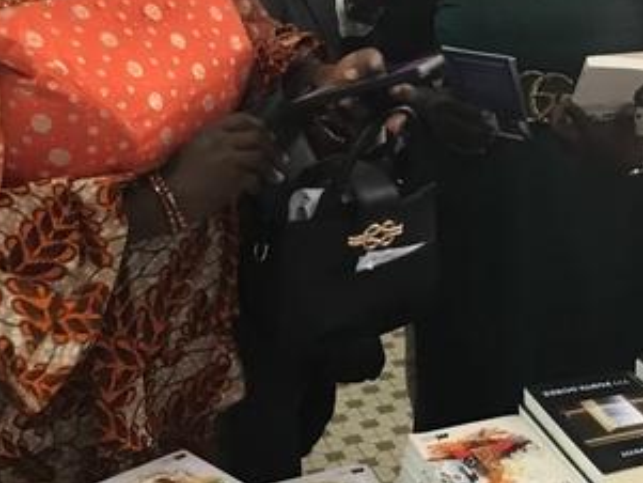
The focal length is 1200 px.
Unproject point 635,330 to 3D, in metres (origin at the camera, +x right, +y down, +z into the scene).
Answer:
(0.46, 0.13, 1.75)

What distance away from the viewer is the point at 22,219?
1.30 meters

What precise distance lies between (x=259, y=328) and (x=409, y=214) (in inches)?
9.2

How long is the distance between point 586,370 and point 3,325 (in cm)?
86

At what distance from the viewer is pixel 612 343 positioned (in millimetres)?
1754

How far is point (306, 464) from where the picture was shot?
289 centimetres

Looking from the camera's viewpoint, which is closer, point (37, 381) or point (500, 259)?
point (37, 381)

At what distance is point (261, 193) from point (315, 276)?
4.5 inches

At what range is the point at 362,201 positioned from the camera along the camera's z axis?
4.49 feet

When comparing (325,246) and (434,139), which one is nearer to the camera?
(325,246)

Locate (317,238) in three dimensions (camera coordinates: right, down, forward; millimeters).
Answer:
(-4, -4, 1376)

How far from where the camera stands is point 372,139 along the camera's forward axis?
4.76ft

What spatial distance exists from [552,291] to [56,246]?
749mm

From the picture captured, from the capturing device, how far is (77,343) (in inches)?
52.0

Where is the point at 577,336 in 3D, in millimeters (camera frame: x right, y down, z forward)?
(377, 140, 1750)

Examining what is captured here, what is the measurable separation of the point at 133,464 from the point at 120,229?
0.30 m

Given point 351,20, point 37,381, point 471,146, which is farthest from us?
point 351,20

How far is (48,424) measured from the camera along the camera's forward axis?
1.42m

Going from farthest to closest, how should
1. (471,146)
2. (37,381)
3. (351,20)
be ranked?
(351,20), (471,146), (37,381)

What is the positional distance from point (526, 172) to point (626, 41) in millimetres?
233

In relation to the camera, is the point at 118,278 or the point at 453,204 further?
the point at 453,204

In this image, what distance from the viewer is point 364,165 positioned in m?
1.41

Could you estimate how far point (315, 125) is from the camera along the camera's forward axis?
59.4 inches
